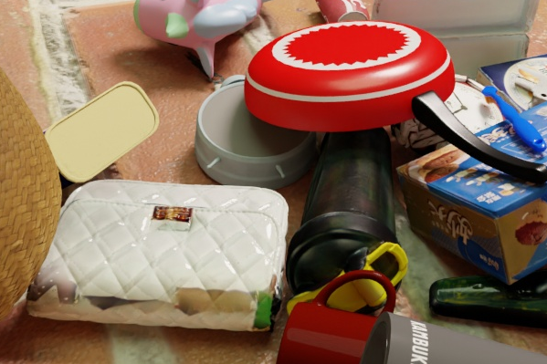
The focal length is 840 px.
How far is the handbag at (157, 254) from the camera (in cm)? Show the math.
Opposite edges: (46, 254), (284, 267)
Actual size across the line of sight ≈ 19.6 cm
Size in pixels = √((284 - 46)² + (267 - 254)²) = 238 px
Distance from the camera = focal length × actual size / size in pixels = 840 × 19.6 / 238 = 69.2 cm
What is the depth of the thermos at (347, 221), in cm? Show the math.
Opposite edges: (347, 132), (346, 310)
Actual size across the line of sight ≈ 15.7 cm
Size in pixels = √((347 - 346)² + (310 - 132)²) = 178 px
Distance from the camera = focal length × actual size / size in pixels = 840 × 15.7 / 178 = 74.1 cm
